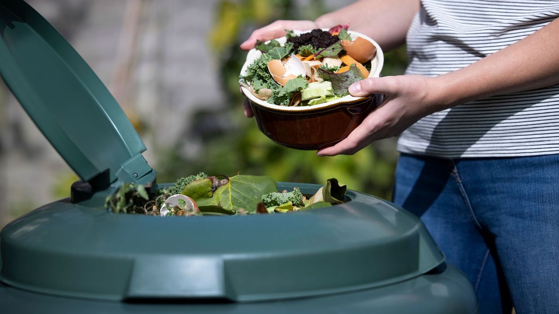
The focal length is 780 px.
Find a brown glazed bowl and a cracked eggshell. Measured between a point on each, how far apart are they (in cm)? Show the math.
Brown glazed bowl: at (313, 117), depth ≈ 110.1 cm
Cracked eggshell: at (175, 203), depth ≈ 106.0 cm
Gap in the image plane ≈ 22.4 cm
Depth gap = 110.1 - 106.0 = 4.1 cm
Distance = √(gap in the image plane² + depth gap²) = √(22.4² + 4.1²) = 22.8 cm
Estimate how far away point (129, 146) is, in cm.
109.9
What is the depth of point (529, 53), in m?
1.07
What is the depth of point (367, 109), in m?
1.13
